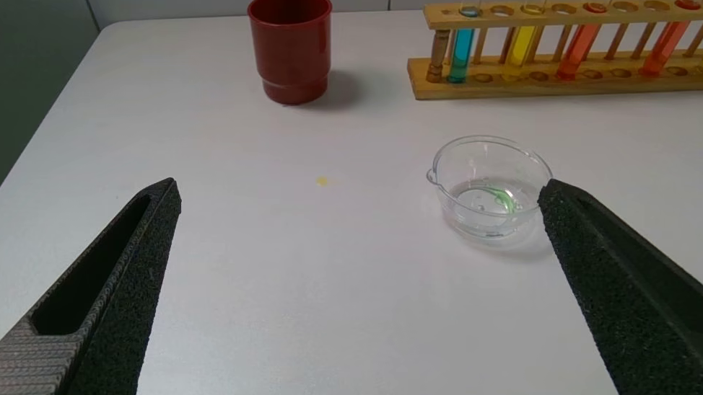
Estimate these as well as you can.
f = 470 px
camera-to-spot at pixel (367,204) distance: 38.7 centimeters.
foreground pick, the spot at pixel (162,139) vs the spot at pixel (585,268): The spot at pixel (585,268).
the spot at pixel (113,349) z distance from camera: 8.1 centimeters.
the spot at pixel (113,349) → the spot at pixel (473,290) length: 28.5 centimeters.
